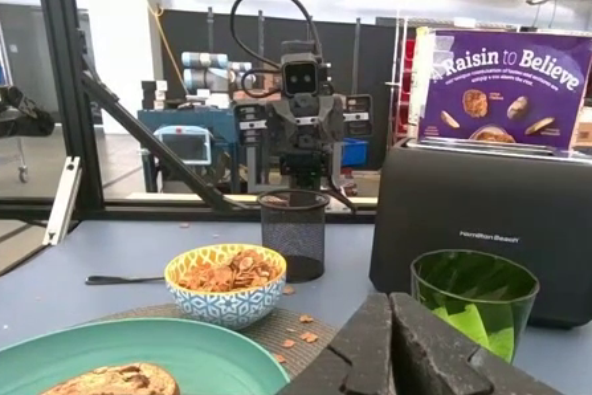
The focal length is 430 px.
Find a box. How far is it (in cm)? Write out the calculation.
Location: (497, 92)
Edges: (412, 80), (583, 93)
Size in pixels = sqrt((583 - 412)^2 + (93 - 80)^2) = 171 px
True size: about 20.6 cm
Depth = focal length * true size / size in pixels = 430 * 20.6 / 171 = 51.8 cm
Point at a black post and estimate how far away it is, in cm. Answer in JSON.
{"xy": [65, 36], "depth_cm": 61.6}
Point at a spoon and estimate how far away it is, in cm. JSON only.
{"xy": [97, 280], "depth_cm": 50.7}
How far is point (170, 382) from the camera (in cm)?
29.7
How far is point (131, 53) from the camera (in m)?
4.38
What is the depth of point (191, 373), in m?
0.34
